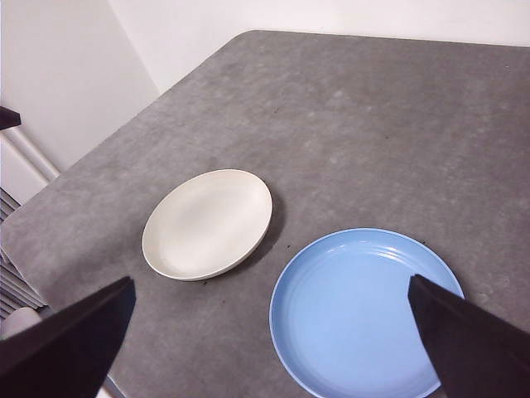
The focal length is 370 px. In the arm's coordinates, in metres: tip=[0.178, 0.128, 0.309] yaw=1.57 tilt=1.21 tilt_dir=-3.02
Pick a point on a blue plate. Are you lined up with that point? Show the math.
Blue plate: pixel (346, 340)
Going straight down, the gripper lands: below the image
Offset right in the image ≈ -0.009 m
Offset up in the image ≈ 0.117 m
Image right, in the arm's axes = (cos(yaw), sin(yaw)) = (cos(1.57), sin(1.57)) = (0.001, 1.000)
Image up, in the arm's axes = (-sin(yaw), cos(yaw)) = (-1.000, 0.001)
Move = offset right * image right + offset up * image up = -0.009 * (0.001, 1.000) + 0.117 * (-1.000, 0.001) = (-0.117, -0.009) m
Target = tip + move = (0.178, 0.128) + (-0.117, -0.009) = (0.061, 0.119) m
Length of the move = sqrt((-0.117)^2 + (-0.009)^2) = 0.117 m
Lined up (within 0.02 m)? 0.117 >= 0.02, so no
